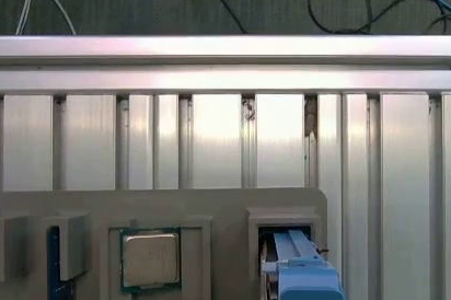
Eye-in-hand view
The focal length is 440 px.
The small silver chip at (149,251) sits 25.6 centimeters from the camera.
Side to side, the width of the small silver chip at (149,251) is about 3.2 centimeters.
